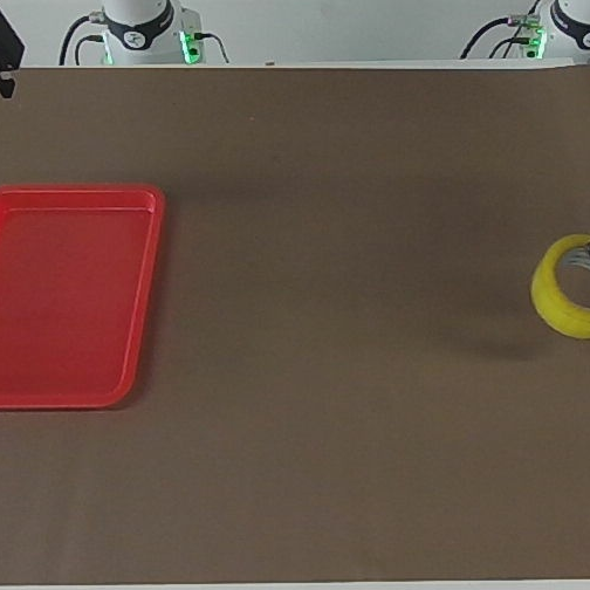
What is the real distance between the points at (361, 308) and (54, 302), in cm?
41.4
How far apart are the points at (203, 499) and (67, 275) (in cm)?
37.1
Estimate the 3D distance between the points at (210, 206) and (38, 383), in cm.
33.2
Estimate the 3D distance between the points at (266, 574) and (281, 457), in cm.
12.6
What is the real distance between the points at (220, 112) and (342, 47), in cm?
91.8
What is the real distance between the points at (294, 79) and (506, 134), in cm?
37.1
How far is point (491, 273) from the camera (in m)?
1.015
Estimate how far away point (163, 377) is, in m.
0.914
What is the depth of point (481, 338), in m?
0.955
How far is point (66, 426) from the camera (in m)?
0.874
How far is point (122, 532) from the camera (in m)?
0.806
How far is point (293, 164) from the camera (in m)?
1.122
